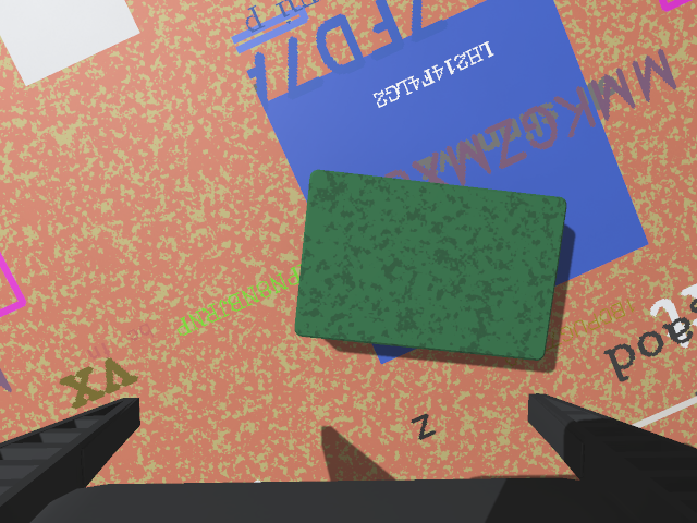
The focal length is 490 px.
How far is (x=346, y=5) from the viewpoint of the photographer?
0.678 feet

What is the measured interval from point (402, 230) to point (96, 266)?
135 millimetres

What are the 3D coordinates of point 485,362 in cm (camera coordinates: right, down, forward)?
(6.2, 4.6, 22.2)

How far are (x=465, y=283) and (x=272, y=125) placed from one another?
0.346 ft

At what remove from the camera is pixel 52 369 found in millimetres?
218

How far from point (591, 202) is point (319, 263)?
126 millimetres

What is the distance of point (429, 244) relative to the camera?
19.0cm

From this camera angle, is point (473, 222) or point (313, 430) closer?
point (473, 222)

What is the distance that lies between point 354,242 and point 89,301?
0.123m

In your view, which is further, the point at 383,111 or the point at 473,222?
the point at 383,111

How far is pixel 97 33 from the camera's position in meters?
0.205

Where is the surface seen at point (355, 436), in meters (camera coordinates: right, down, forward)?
(0.003, 0.081, 0.224)

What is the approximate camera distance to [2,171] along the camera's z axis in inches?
8.26

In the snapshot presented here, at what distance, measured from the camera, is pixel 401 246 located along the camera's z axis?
0.189 m

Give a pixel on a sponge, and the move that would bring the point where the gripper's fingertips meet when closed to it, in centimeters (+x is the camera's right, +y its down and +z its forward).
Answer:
[428, 265], offset (3.5, -3.9, 5.7)

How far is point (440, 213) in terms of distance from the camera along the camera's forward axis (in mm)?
189

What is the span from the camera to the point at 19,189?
0.211 m

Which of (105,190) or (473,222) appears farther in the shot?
(105,190)
